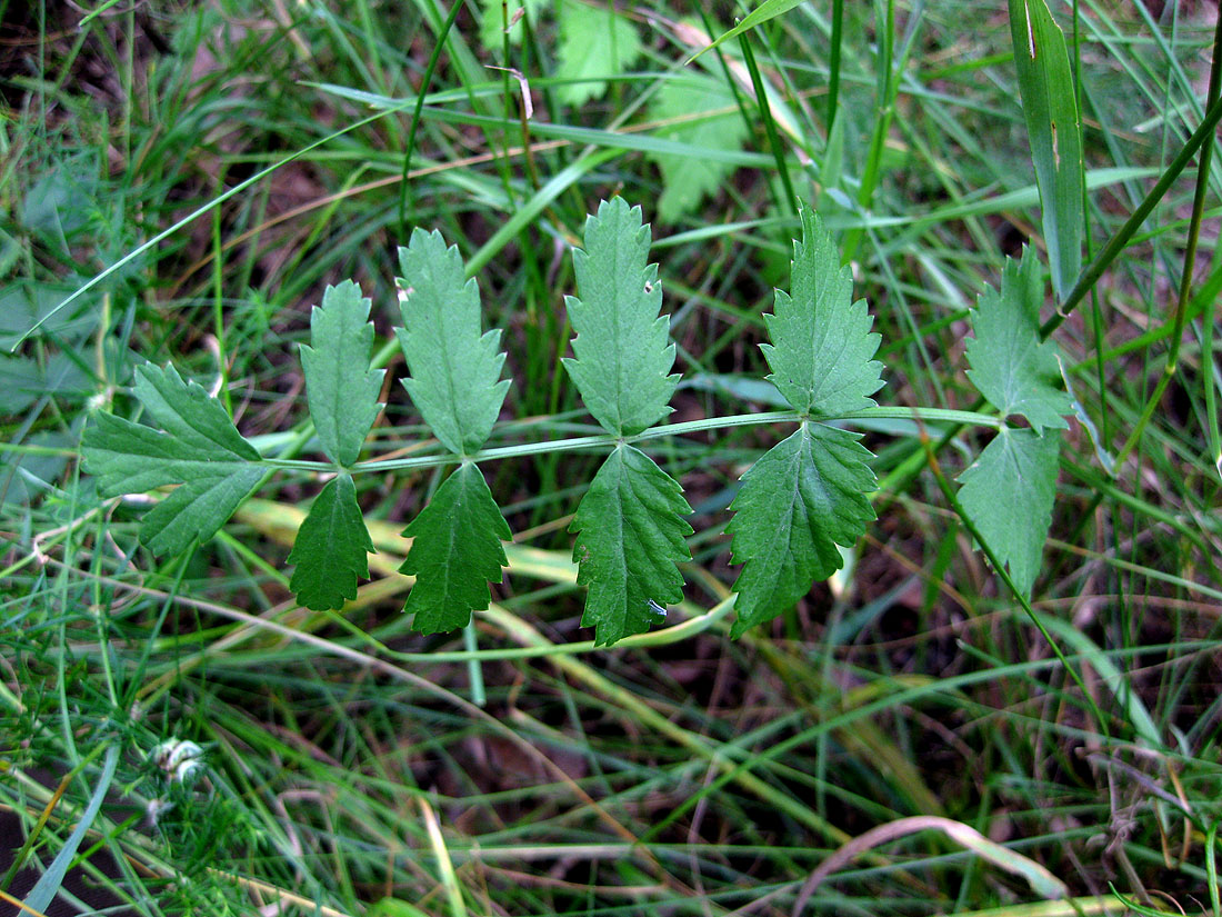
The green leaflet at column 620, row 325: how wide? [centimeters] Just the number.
1.2
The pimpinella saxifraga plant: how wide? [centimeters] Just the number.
5.3
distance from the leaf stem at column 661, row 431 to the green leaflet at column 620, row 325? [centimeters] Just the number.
1.4
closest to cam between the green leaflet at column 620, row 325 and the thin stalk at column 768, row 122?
green leaflet
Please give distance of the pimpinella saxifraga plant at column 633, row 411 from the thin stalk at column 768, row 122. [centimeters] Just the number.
5.5
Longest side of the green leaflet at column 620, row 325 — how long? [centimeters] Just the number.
2.9
